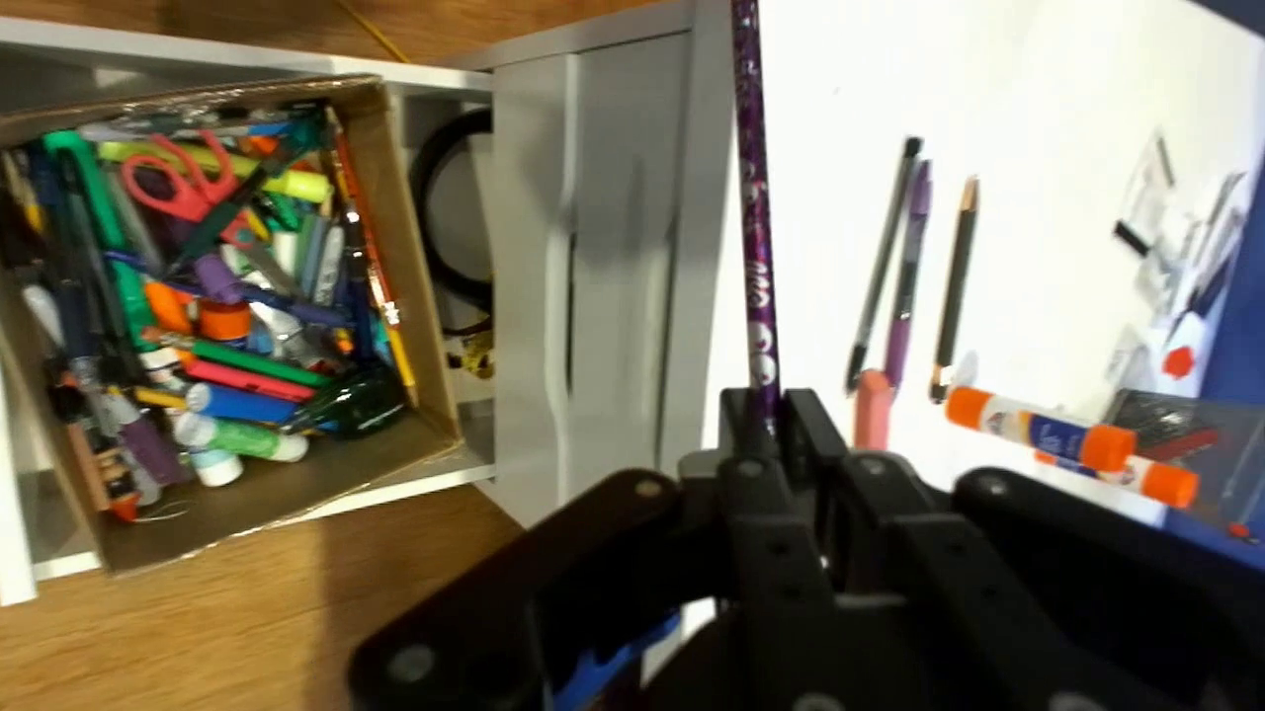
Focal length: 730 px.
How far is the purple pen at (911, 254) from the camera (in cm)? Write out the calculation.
Actual size ~ 13.0 cm
Edges: (892, 386), (926, 160)
Apparent size = sqrt((926 - 892)**2 + (386 - 160)**2) = 229 px
Depth = focal length * actual size / apparent size = 730 * 13.0 / 229 = 41.4 cm
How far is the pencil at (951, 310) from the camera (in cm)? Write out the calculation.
Actual size ~ 14.4 cm
Edges: (936, 403), (974, 176)
Apparent size = sqrt((974 - 936)**2 + (403 - 176)**2) = 230 px
Depth = focal length * actual size / apparent size = 730 * 14.4 / 230 = 45.7 cm
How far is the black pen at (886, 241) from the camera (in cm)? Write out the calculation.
Actual size ~ 14.4 cm
Edges: (847, 392), (914, 138)
Apparent size = sqrt((914 - 847)**2 + (392 - 138)**2) = 263 px
Depth = focal length * actual size / apparent size = 730 * 14.4 / 263 = 40.0 cm
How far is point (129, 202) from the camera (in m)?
0.389
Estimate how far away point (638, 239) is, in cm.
40.4
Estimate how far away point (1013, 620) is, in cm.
8.2
